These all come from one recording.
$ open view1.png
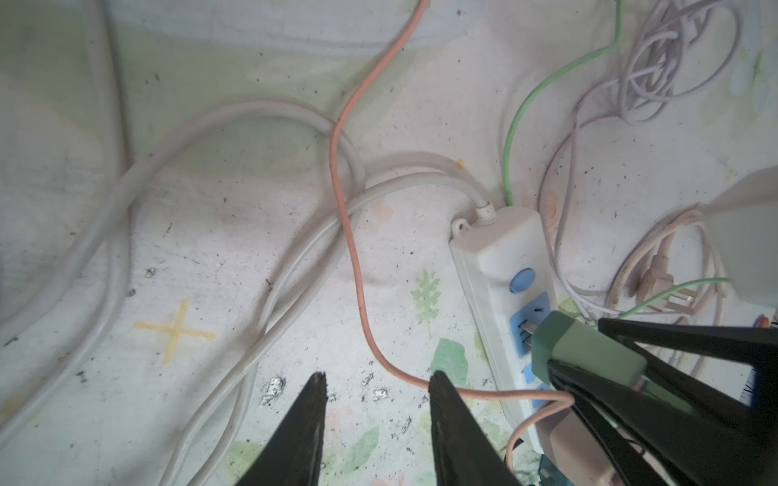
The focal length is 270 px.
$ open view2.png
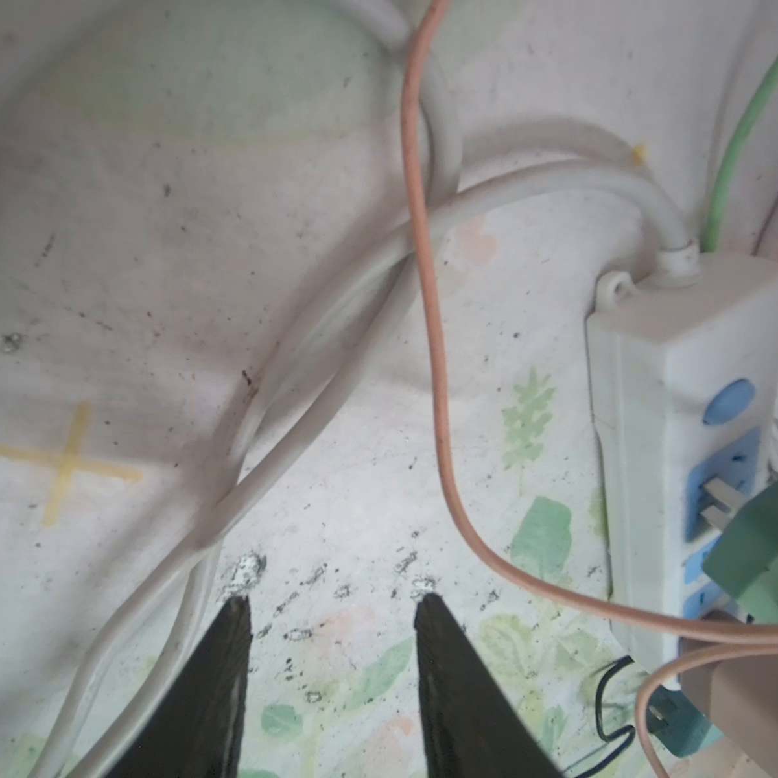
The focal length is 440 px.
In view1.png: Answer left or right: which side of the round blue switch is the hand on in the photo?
Left
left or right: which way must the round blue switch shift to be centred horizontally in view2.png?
Left
